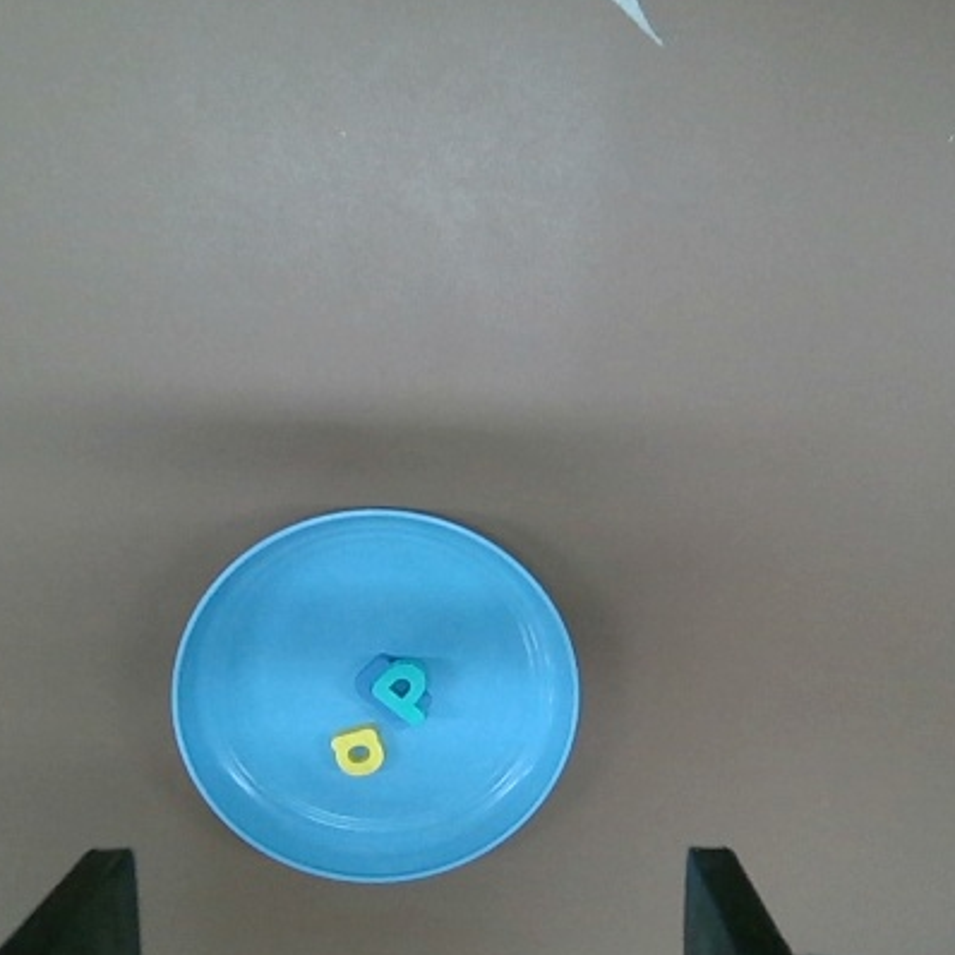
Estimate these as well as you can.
<question>From this photo, how wide is the blue plate near x=346, y=596?</question>
<answer>roughly 196 mm</answer>
<question>Depth reading at the blue plate near x=346, y=596?</question>
<answer>roughly 460 mm</answer>
